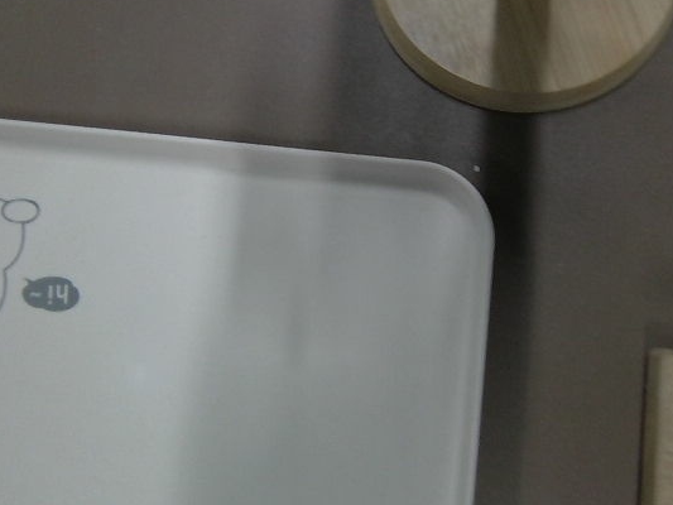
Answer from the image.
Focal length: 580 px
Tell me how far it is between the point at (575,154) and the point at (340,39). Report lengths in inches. ~5.0 in
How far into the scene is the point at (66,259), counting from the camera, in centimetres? ~29.0 cm
